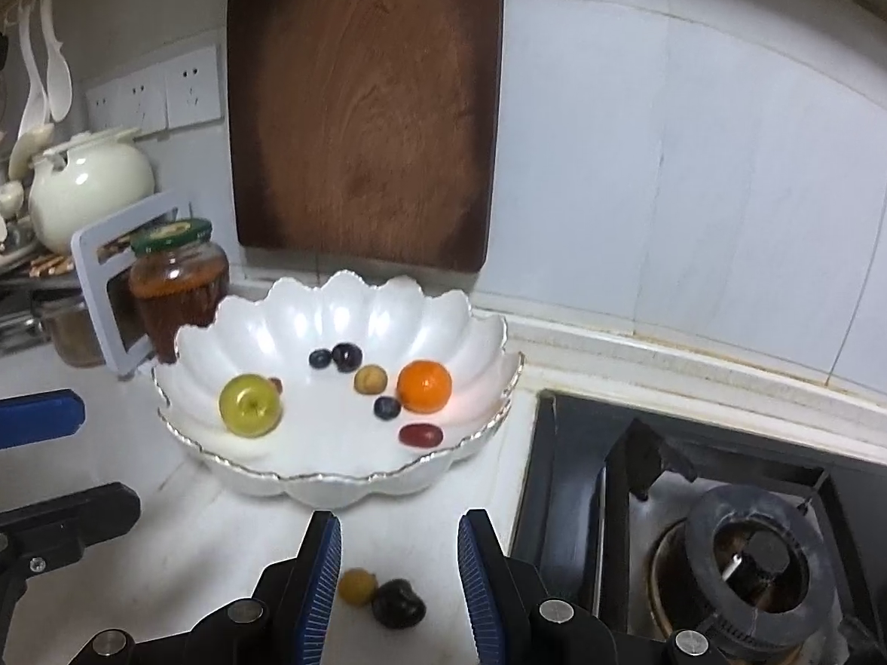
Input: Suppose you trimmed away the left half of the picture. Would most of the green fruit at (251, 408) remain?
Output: No.
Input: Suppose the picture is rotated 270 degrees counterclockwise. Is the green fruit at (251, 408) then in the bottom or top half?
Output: Top.
